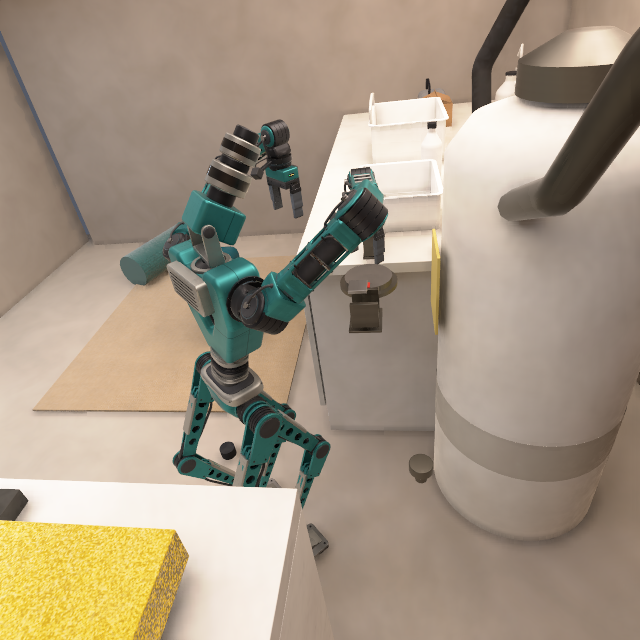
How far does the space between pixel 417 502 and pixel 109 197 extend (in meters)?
3.607

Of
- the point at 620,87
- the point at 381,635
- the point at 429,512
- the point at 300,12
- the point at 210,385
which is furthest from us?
the point at 300,12

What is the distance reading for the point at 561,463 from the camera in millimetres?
1413

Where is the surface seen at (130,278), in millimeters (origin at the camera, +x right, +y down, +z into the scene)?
(-1460, -320, 3587)

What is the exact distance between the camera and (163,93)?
11.454 feet

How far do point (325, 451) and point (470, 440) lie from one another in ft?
1.575

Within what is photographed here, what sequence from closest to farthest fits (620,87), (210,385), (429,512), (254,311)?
(620,87) < (254,311) < (210,385) < (429,512)

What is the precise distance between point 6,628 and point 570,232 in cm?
119.1

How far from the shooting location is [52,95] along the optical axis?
359.8cm

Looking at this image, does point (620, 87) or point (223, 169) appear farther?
point (223, 169)

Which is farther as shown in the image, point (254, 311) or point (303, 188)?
point (303, 188)

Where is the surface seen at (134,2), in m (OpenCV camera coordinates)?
(-1.262, -2.159, 3.166)

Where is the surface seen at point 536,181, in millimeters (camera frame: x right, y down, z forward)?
(375, -240, 806)

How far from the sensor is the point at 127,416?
8.000 ft

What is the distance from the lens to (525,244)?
1052 millimetres

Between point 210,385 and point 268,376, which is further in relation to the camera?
point 268,376

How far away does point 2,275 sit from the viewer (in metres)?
3.479

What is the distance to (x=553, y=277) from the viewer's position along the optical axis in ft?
3.489

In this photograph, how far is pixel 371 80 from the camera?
3.272m

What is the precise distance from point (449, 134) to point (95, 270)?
9.779 feet

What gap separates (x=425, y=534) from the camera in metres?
1.735

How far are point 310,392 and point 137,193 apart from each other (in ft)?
8.642

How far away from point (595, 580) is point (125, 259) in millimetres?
3324
